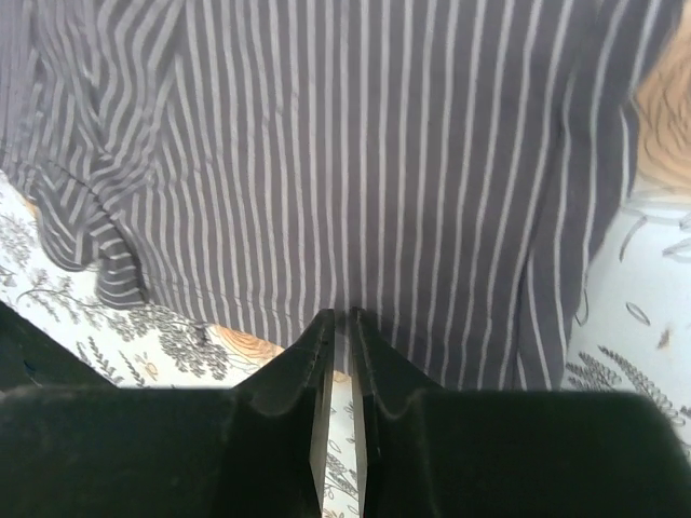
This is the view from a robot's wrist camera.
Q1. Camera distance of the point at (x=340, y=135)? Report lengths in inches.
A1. 5.3 inches

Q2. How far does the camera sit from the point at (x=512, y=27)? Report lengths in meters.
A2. 0.101 meters

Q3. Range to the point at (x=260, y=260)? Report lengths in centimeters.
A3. 17.0 centimeters

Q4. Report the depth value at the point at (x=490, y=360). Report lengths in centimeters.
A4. 14.0 centimeters

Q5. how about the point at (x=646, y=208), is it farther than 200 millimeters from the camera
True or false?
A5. False

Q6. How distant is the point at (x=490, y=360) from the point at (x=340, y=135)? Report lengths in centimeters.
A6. 8.8 centimeters

